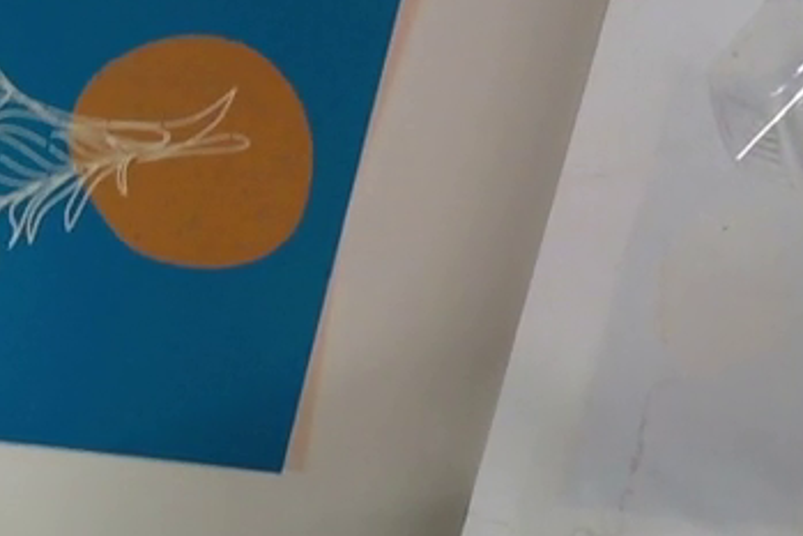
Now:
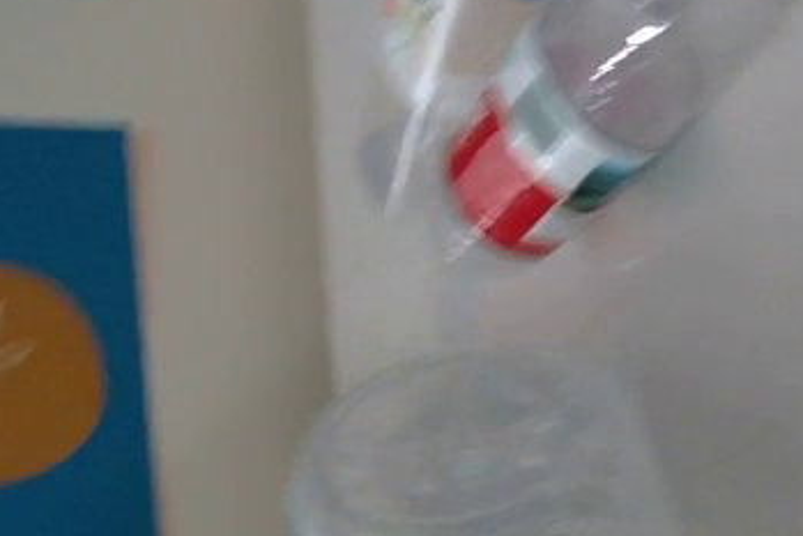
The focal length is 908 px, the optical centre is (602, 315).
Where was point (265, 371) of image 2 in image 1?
[455, 245]
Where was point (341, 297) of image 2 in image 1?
[571, 204]
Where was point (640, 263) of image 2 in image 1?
out of view
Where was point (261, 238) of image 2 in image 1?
[497, 111]
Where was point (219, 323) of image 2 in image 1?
[430, 182]
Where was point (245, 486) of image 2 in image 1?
[396, 351]
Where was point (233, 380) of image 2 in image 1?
[422, 243]
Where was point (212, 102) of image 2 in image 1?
out of view
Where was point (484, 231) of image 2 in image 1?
out of view
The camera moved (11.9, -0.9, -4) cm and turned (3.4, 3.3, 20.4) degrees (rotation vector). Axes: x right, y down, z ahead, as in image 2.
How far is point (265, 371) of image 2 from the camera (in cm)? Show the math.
Same point in image 1: (455, 245)
Lens distortion: small
Without the rotation = (455, 245) rotated by (-3.4, -3.3, -20.4) degrees = (396, 363)
Parallax in x = 396 - 265 = 131 px
Pixels from centre = 396 - 602 = -206 px
Depth = (focal length * move right - pixels from centre * move ahead) / parallax = (908 * 11.9 - (-206) * (-4)) / 131 = (10805.2 - 824) / 131 = 9981.2 / 131 = 76.2 cm
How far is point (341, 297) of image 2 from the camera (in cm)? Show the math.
Same point in image 1: (571, 204)
Lens distortion: small
Without the rotation = (571, 204) rotated by (-3.4, -3.3, -20.4) degrees = (493, 284)
Parallax in x = 493 - 341 = 152 px
Pixels from centre = 493 - 602 = -109 px
Depth = (focal length * move right - pixels from centre * move ahead) / parallax = (908 * 11.9 - (-109) * (-4)) / 152 = (10805.2 - 436) / 152 = 10369.2 / 152 = 68.2 cm
